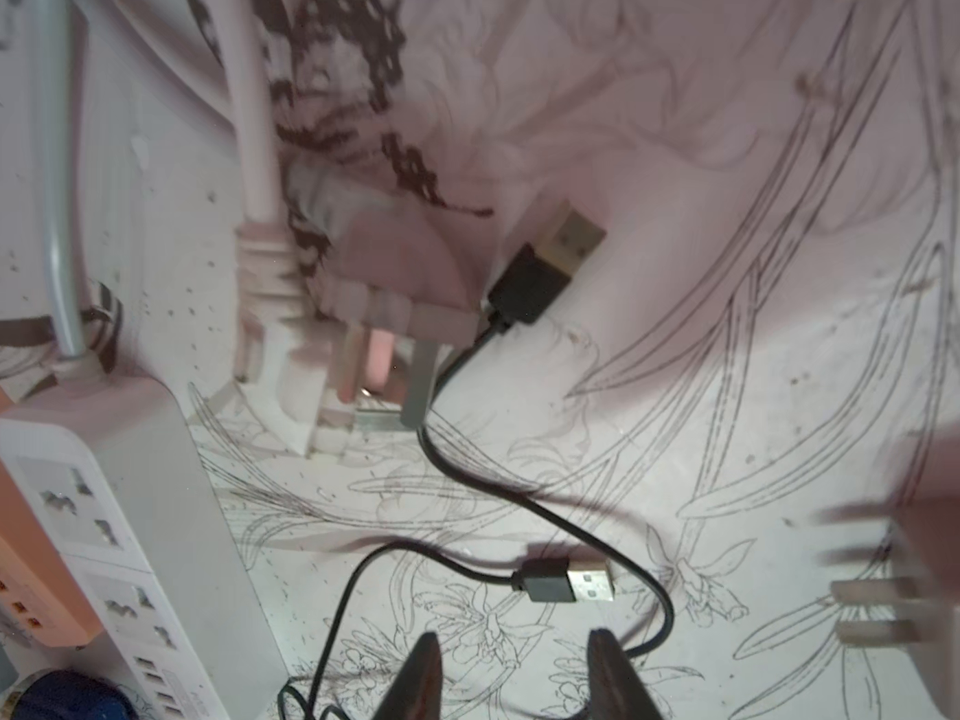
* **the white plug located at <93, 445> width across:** 5.9 centimetres
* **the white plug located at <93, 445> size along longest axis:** 15.2 centimetres
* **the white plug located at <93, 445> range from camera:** 14.3 centimetres
